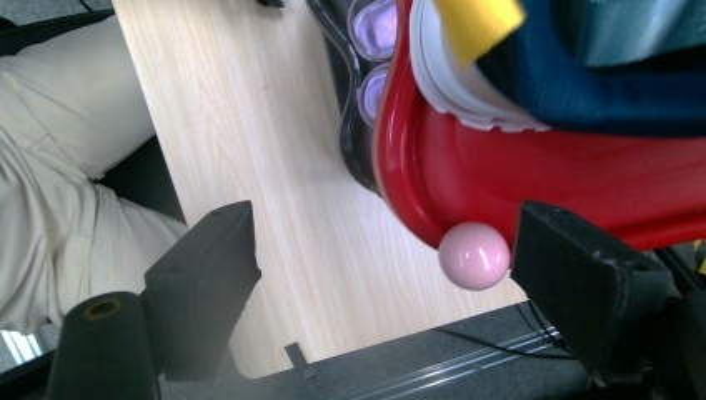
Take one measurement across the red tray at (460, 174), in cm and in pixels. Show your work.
Real size ≈ 14.4 cm
Edges: (383, 105), (676, 243)
Size in pixels = √((676 - 383)² + (243 - 105)²) = 324 px
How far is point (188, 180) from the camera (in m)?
0.48
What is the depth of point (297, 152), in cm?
48.3
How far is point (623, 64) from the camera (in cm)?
10.9
